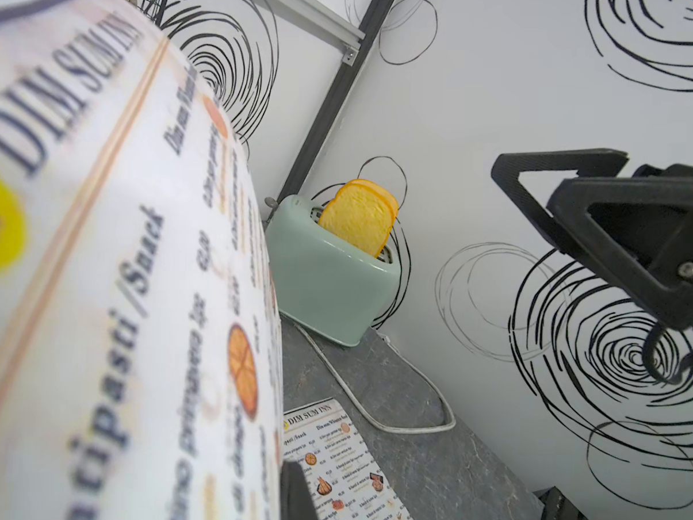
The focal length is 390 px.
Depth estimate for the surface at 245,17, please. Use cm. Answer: Roughly 61 cm.
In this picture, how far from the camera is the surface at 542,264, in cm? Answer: Roughly 70 cm from the viewpoint.
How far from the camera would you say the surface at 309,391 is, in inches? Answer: Estimated at 22 in.
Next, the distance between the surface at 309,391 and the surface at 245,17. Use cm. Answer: 56 cm or so.
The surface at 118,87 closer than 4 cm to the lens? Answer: Nope
